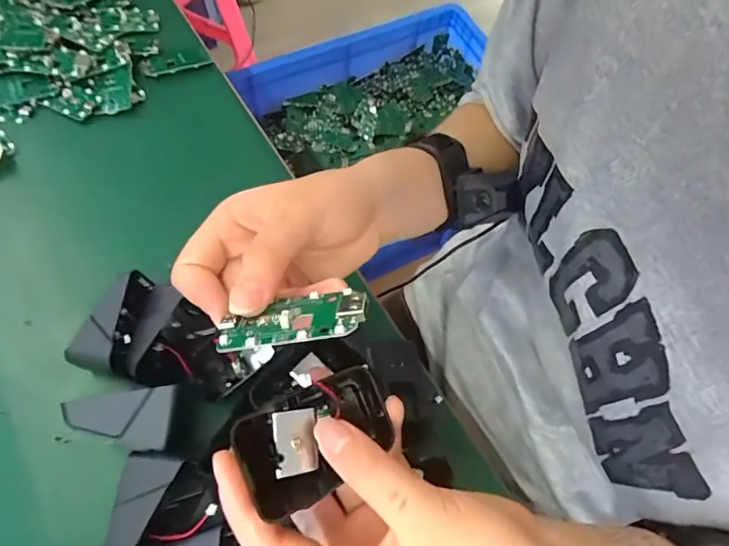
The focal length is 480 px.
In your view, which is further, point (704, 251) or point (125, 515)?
point (125, 515)

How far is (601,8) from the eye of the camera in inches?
8.93

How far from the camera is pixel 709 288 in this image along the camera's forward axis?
0.194 m

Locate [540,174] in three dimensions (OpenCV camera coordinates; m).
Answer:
(0.105, -0.059, 0.286)

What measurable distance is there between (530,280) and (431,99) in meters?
0.604

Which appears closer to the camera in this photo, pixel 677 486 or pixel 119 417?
pixel 677 486

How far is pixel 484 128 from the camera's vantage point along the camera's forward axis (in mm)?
404

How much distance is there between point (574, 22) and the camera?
0.249m

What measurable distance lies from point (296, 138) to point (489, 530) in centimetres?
73.0

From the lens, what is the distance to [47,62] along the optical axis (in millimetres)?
413

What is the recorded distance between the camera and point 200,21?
121.9cm

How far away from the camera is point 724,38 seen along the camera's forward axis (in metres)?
0.172

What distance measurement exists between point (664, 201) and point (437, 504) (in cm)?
16.2

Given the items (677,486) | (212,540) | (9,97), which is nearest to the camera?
(677,486)

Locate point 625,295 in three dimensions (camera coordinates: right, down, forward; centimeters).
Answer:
(13.2, 1.1, 24.0)

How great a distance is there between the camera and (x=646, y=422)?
230mm

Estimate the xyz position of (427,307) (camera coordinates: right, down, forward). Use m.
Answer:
(0.060, 0.033, 0.456)

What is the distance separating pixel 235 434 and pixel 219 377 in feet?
0.466

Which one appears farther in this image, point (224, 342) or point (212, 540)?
point (212, 540)

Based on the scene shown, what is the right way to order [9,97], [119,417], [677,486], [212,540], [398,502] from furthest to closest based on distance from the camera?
1. [9,97]
2. [119,417]
3. [212,540]
4. [677,486]
5. [398,502]

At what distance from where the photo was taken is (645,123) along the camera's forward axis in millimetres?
210

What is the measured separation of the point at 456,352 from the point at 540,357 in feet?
0.251

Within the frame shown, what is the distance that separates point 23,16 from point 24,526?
0.424 m
